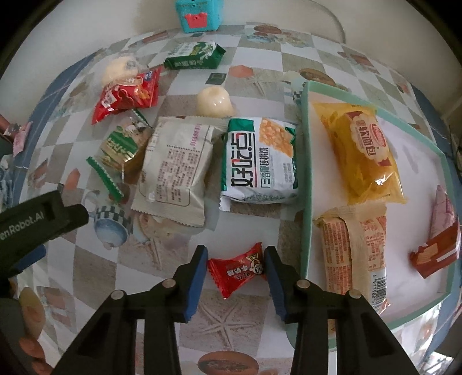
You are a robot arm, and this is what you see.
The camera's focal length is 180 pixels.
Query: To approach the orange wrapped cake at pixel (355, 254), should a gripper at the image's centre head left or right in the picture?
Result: right
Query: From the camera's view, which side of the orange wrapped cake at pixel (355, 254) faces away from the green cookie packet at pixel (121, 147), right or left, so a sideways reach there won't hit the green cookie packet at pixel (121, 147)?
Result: right
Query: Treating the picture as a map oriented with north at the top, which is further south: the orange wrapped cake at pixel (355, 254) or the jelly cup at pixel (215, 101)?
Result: the orange wrapped cake
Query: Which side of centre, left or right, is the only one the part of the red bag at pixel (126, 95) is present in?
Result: left
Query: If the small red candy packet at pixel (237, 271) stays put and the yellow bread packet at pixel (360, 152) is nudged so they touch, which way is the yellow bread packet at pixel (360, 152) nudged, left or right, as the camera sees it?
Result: left
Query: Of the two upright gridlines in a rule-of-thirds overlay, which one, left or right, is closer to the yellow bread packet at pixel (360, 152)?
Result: right
